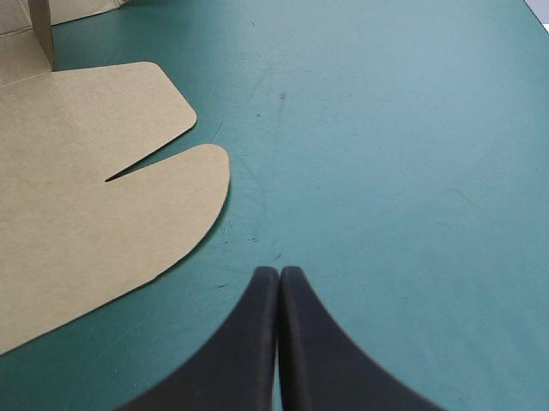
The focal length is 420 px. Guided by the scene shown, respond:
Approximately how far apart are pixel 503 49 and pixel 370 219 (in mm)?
302

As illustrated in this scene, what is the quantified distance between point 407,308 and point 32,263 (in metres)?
0.251

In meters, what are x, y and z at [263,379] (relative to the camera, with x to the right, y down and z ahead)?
(-0.002, 0.031, 0.068)

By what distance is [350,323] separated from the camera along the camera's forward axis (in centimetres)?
26.9

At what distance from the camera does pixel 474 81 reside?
0.439 m

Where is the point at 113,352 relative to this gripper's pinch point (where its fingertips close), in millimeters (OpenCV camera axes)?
(-96, 67, 131)

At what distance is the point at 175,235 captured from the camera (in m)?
0.307

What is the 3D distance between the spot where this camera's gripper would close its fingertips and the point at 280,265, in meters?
0.173

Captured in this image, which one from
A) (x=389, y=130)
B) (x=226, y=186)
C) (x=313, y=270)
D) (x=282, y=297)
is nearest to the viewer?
(x=282, y=297)

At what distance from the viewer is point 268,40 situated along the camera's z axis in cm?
48.2

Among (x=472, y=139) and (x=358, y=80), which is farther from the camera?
(x=358, y=80)

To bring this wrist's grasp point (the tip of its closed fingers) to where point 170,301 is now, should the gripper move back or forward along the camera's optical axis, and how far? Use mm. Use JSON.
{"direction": "forward", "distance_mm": 152}

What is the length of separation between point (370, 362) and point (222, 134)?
0.321 metres

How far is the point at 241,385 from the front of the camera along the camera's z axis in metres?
0.065

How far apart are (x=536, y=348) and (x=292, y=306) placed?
0.241 m

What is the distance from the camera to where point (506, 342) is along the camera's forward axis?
10.38 inches

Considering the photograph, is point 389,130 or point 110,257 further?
point 389,130

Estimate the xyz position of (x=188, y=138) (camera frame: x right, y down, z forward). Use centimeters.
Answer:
(-7.5, -4.2, 37.5)

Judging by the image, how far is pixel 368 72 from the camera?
446 mm

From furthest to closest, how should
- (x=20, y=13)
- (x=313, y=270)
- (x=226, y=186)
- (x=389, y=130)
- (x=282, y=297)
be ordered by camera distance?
(x=20, y=13) → (x=389, y=130) → (x=226, y=186) → (x=313, y=270) → (x=282, y=297)

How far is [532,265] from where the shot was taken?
0.300m

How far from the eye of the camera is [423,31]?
501 millimetres

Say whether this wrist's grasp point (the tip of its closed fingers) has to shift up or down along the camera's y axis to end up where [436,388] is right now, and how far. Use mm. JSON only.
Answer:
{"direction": "down", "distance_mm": 85}

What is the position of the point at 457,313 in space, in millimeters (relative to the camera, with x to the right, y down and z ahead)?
(118, 83, 275)

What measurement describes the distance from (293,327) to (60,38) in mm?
487

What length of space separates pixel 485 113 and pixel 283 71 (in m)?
0.201
